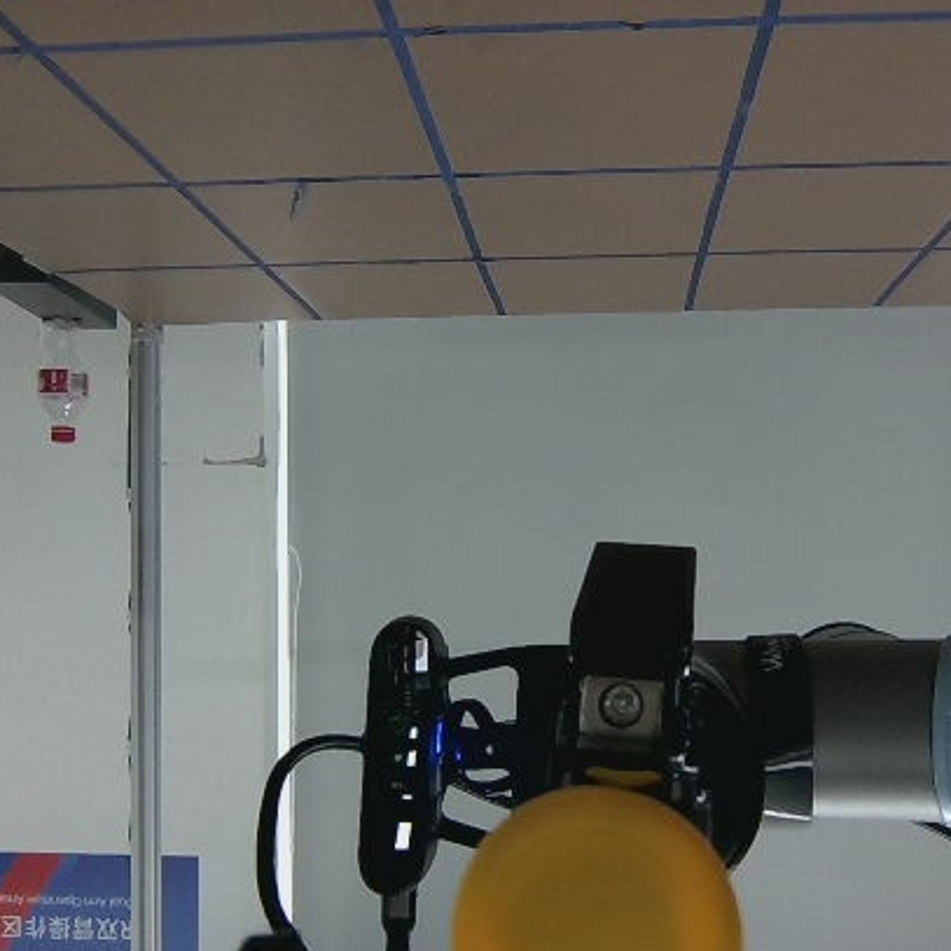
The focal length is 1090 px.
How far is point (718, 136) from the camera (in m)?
0.863
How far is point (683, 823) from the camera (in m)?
0.166
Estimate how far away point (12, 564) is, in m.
2.608
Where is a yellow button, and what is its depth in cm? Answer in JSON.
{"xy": [599, 924], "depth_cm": 15.8}
